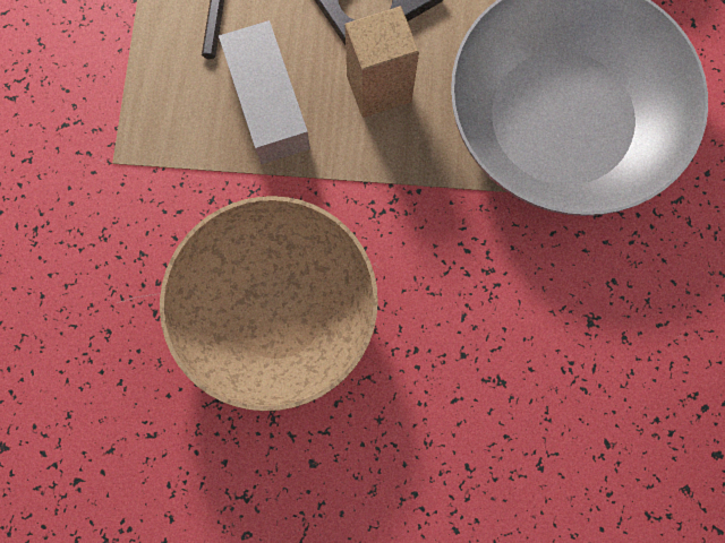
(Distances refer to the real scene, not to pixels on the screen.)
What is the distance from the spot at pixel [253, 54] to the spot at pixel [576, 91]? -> Around 8.0 in
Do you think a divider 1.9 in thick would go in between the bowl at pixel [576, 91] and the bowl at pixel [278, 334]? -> Yes
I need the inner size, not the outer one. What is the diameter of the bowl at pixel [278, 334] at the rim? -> Around 4.4 in
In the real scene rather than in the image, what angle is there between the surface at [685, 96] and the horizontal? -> Around 58 deg
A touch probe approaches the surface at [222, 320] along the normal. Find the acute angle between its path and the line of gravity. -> Around 34 deg
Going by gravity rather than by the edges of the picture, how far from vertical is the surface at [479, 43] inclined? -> Around 33 deg
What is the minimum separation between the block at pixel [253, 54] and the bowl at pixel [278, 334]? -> Around 1.5 in
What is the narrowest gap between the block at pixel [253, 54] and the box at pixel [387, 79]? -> Around 1.5 in
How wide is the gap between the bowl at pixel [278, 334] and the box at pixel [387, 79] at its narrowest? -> Around 3.0 in
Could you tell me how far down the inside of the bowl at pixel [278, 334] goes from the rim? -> Around 1.8 in
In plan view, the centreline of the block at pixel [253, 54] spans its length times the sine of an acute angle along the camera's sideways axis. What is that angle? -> Around 19 deg
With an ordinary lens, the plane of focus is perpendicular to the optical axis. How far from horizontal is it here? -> Around 12 deg
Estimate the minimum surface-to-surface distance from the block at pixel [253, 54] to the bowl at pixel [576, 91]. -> Around 3.4 in
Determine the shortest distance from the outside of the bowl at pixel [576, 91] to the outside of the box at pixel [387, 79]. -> Around 0.8 in
